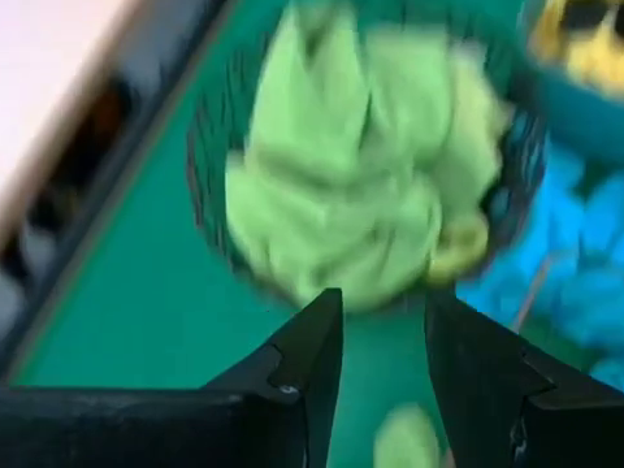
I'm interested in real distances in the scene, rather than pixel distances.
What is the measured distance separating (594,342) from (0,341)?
615 millimetres

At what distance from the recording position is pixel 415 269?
309mm

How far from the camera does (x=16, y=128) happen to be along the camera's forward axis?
55.2 cm

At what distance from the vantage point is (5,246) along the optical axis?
1.724 ft

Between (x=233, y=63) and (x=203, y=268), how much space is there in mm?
269

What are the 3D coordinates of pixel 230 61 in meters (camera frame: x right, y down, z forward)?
(-0.104, -0.222, 0.548)

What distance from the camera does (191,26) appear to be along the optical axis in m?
0.570

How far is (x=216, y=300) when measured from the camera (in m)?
0.456

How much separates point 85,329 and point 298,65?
372mm

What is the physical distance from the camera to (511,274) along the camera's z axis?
350 mm

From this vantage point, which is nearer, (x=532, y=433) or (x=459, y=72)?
(x=532, y=433)

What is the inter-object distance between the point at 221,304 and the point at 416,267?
0.231m

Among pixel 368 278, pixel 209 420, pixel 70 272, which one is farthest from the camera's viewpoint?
pixel 70 272

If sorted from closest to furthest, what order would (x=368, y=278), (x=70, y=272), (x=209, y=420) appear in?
(x=209, y=420) → (x=368, y=278) → (x=70, y=272)

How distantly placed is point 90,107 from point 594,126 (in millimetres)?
583

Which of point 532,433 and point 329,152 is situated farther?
point 329,152

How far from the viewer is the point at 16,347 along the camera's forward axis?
47.9 cm

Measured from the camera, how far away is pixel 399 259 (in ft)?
1.022

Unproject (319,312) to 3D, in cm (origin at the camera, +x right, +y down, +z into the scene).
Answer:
(0.2, 1.7, 8.9)

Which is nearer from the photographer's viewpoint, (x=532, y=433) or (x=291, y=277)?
(x=532, y=433)

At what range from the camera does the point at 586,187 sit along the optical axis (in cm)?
38.4

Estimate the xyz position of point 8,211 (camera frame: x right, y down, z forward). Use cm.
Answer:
(-36.9, -2.8, 52.8)

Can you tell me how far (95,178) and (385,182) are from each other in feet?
1.254
